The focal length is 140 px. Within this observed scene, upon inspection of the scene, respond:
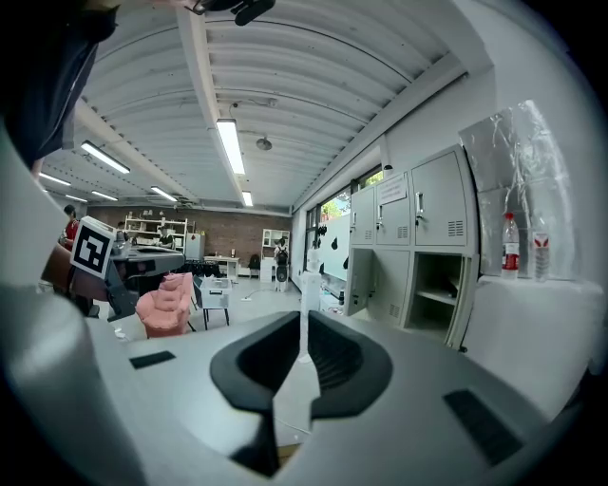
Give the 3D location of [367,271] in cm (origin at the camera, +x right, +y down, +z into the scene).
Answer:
(42.2, 19.9, 88.5)

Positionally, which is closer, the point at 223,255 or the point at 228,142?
the point at 228,142

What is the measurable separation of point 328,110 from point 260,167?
1795mm

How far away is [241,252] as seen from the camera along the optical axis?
4972 mm

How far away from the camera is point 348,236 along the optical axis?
2.521m

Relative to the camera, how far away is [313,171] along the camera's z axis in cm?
277.3

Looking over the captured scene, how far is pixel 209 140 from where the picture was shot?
172.2 cm

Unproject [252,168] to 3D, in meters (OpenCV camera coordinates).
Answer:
(-1.056, -1.507, 2.703)

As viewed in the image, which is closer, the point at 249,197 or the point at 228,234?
the point at 249,197

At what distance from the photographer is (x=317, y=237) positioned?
3902mm

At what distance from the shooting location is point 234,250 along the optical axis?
4890mm

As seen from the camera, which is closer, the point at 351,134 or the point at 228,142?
the point at 228,142

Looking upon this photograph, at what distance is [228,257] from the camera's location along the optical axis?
4821 millimetres

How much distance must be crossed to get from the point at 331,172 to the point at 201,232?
4763 mm

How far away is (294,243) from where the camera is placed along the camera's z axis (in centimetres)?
510.6

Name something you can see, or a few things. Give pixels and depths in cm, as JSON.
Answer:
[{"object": "open door", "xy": [359, 278], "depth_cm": 82.5}]

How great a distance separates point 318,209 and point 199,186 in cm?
353.0

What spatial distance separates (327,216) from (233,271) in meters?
3.737
